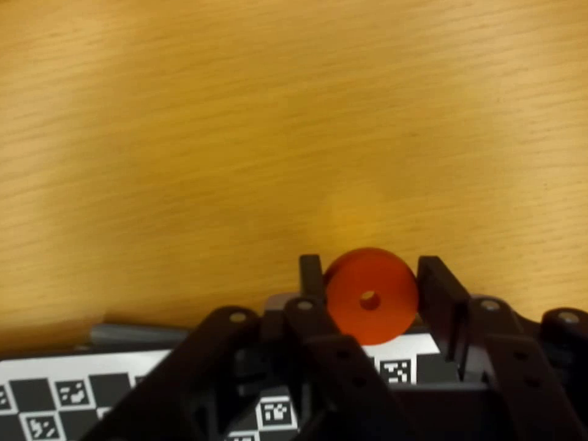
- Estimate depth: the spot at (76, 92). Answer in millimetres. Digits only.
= 207
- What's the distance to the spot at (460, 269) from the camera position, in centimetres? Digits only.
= 22.9
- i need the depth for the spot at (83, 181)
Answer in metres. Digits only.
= 0.217
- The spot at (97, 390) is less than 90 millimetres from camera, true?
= no
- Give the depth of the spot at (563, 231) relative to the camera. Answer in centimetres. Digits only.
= 22.4
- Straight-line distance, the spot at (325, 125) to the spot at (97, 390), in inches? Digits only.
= 6.8
